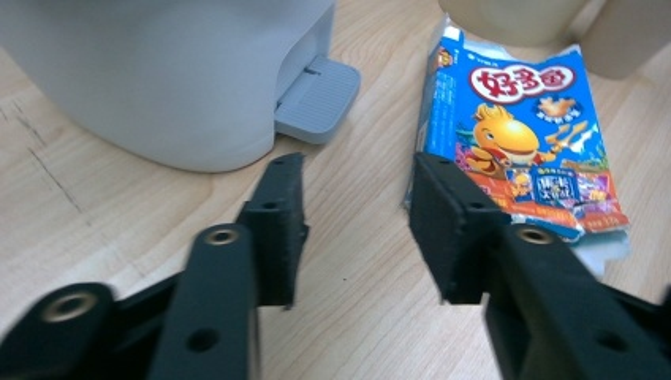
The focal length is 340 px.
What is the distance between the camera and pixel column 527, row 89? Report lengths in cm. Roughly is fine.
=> 26
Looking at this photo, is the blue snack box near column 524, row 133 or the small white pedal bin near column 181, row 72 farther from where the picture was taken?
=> blue snack box
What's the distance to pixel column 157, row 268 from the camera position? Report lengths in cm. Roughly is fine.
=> 18
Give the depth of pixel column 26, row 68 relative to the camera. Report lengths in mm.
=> 186
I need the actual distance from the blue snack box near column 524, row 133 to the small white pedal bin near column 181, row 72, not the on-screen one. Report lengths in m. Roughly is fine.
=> 0.22
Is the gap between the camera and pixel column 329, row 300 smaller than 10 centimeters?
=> No.
